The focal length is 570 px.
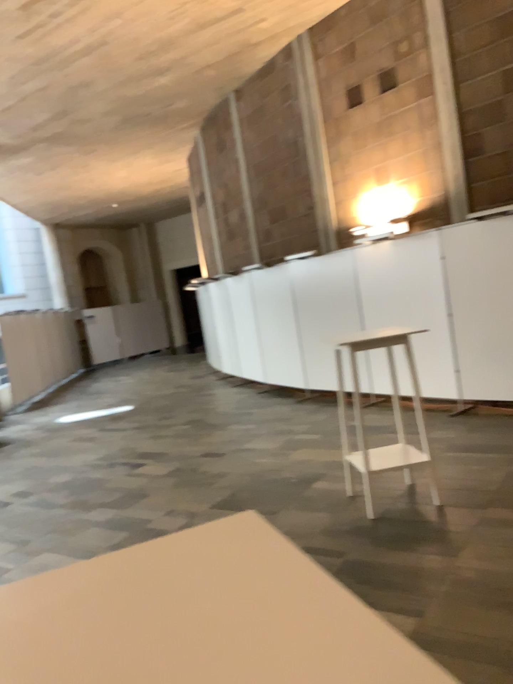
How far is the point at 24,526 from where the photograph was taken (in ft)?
15.0

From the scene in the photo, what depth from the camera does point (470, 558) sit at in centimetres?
306

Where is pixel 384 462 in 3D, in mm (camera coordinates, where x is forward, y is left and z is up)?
(4414, -995, -981)

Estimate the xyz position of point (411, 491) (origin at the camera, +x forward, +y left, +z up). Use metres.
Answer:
(4.06, -1.10, -1.11)

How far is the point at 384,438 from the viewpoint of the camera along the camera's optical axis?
4906 millimetres

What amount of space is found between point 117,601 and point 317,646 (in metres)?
0.31

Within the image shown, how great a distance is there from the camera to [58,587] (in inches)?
34.4

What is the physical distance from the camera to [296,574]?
794 millimetres

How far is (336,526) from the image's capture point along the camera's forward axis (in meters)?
3.67

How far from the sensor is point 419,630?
8.20 ft

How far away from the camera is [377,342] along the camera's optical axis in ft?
12.6

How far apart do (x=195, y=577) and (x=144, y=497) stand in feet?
13.6

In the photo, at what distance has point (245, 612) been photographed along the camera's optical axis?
2.39 feet

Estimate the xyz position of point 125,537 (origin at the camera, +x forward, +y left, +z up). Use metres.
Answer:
(4.08, 0.92, -1.44)
